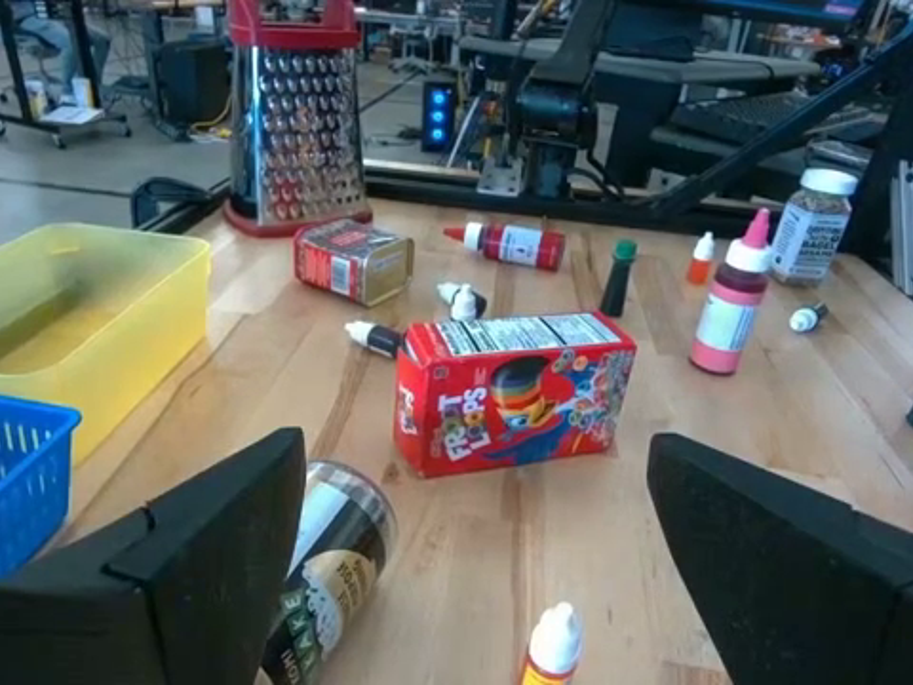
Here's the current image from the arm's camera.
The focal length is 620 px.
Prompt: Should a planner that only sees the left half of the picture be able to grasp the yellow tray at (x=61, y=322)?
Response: yes

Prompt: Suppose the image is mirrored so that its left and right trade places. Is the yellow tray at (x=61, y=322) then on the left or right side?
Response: right

